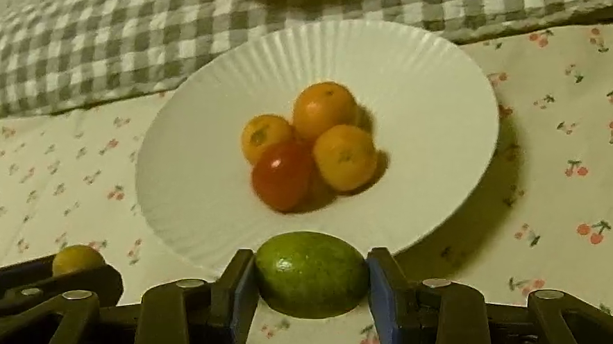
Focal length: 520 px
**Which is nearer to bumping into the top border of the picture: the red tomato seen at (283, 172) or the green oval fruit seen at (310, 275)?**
the red tomato

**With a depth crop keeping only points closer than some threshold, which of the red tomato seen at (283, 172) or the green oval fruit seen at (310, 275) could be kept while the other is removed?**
the green oval fruit

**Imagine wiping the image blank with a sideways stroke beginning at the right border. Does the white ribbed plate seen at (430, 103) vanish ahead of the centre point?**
yes

